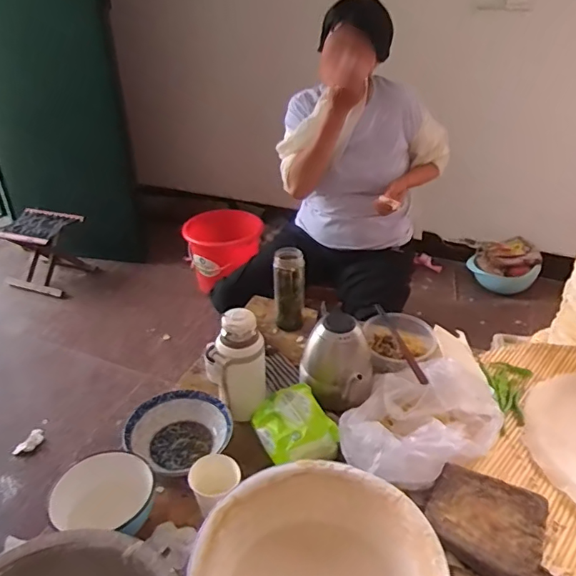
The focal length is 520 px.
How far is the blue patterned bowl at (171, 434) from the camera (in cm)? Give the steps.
Edge pixels: (122, 432), (233, 432)
Real size: about 17.5 cm
Size in pixels = 233 - 122 = 111 px
Distance = focal length * real size / size in pixels = 520 * 17.5 / 111 = 82.0 cm
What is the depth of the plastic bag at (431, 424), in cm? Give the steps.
Edge pixels: (348, 463), (487, 383)
Real size: about 24.8 cm
Size in pixels = sqrt((487 - 348)^2 + (463 - 383)^2) = 160 px
Distance = focal length * real size / size in pixels = 520 * 24.8 / 160 = 80.6 cm
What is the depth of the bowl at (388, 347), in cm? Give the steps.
Edge pixels: (370, 347), (433, 330)
Real size: about 12.3 cm
Size in pixels = sqrt((433 - 370)^2 + (347 - 330)^2) = 65 px
Distance = focal length * real size / size in pixels = 520 * 12.3 / 65 = 98.4 cm
